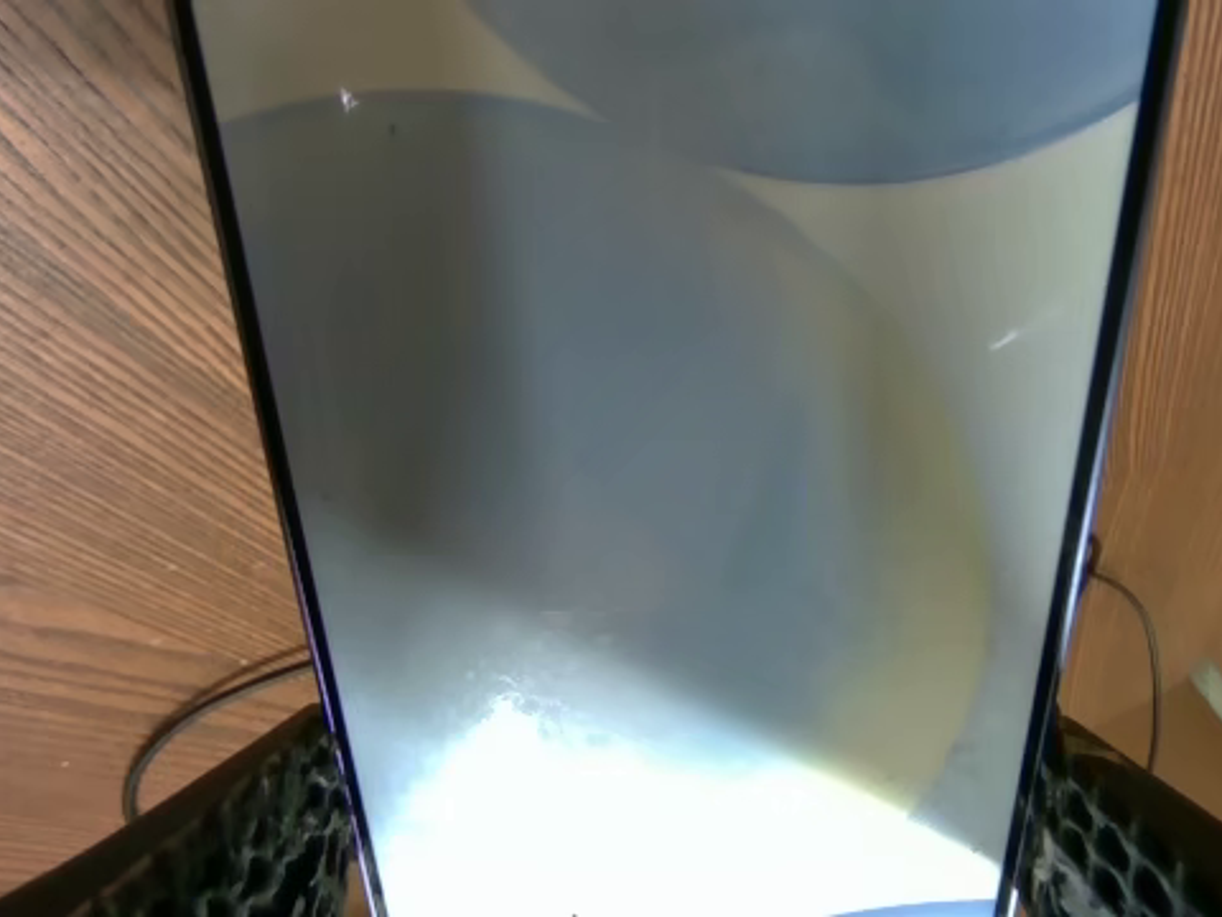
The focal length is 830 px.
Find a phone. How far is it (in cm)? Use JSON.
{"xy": [681, 255], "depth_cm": 6.8}
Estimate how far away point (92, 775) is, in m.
0.32
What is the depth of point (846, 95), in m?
0.06
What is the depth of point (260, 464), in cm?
23.8
